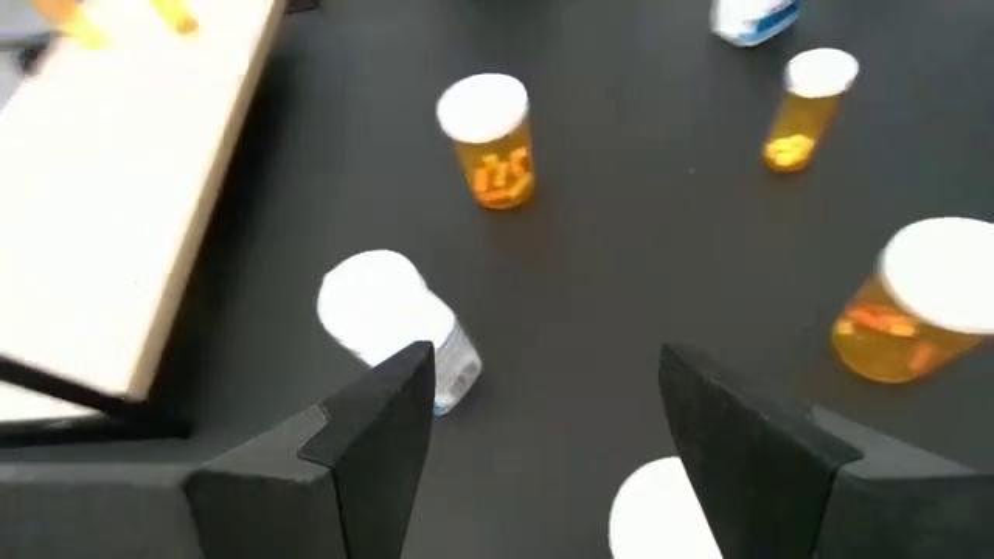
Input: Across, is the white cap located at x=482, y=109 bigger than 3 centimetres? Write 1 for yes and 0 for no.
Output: 1
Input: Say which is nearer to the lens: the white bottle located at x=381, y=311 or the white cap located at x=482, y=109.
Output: the white bottle
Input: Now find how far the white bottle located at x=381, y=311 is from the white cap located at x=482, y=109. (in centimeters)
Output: 12.8 centimetres
